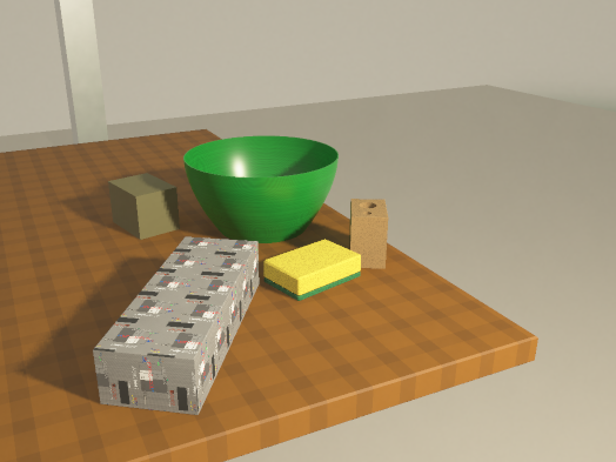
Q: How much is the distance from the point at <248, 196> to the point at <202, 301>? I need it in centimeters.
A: 22.7 cm
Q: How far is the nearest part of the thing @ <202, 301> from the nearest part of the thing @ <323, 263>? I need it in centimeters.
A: 0.8 cm
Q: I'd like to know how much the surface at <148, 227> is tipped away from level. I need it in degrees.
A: 90 deg
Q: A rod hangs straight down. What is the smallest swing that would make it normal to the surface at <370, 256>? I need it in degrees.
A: 90 deg
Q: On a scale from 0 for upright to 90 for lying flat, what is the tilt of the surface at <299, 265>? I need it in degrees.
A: 90 deg
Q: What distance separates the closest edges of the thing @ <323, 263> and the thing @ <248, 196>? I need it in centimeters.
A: 5.3 cm
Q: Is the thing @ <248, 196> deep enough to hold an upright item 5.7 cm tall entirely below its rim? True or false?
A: True
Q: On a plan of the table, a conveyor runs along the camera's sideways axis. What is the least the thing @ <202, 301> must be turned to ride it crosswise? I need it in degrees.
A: 8 deg
